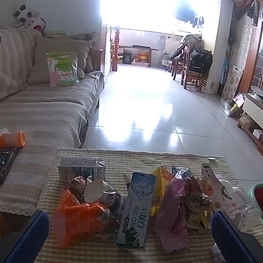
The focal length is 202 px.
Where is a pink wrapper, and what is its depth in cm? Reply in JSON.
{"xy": [175, 217], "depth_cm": 34.1}
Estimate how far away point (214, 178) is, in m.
0.447
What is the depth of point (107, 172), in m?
0.522
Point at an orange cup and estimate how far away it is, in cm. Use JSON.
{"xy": [11, 139], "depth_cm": 62.6}
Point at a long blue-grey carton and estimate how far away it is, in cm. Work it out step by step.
Location: (136, 211)
Edges: (124, 208), (149, 212)
Size in the image = √((149 − 124)² + (212 − 208)²) = 25 px
Real size ≈ 4.7 cm
Distance = focal length × real size ÷ size in the image = 202 × 4.7 ÷ 25 = 38.0 cm
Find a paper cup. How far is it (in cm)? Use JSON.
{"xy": [99, 193], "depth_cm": 36.8}
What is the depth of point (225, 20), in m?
2.297
